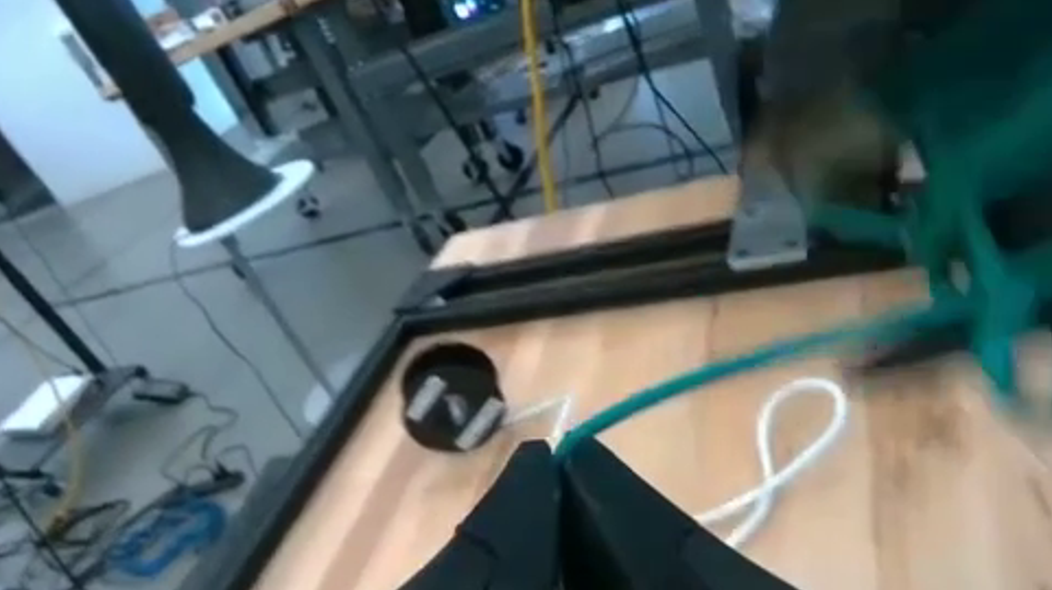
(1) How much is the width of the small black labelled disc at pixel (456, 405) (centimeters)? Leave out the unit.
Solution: 6.3
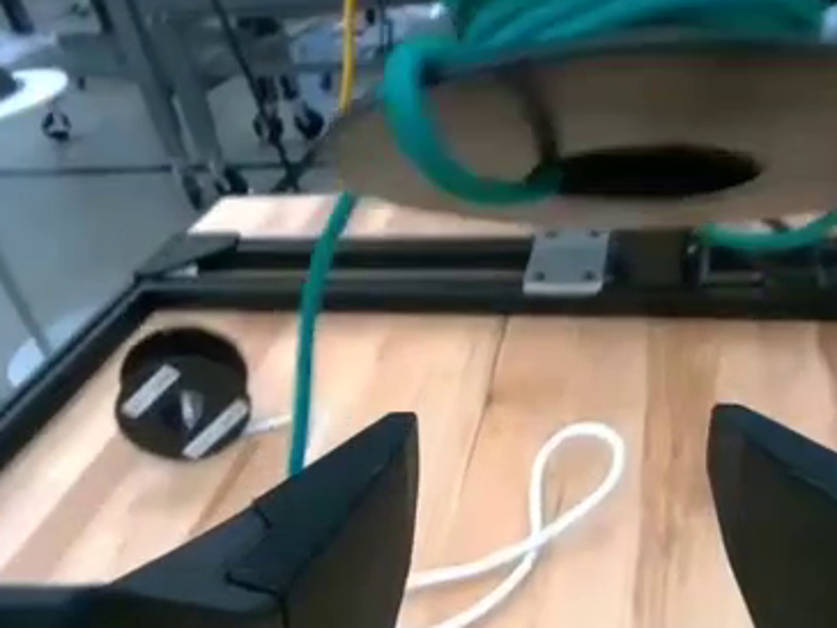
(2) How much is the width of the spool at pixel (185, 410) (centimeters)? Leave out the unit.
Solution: 6.4
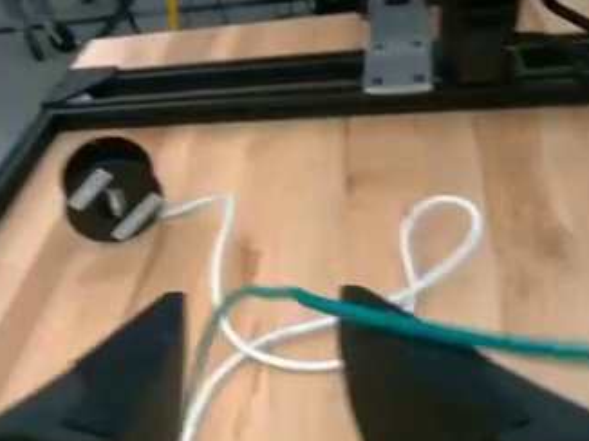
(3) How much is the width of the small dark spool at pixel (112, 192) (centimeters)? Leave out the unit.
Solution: 6.5
